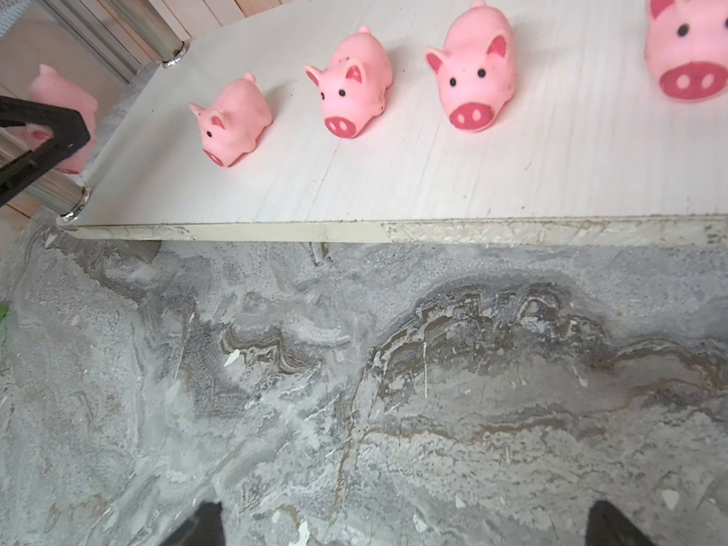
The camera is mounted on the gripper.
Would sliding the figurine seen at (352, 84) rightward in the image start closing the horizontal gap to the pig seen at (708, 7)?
Yes.
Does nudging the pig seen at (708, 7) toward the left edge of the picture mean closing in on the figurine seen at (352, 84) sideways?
Yes.
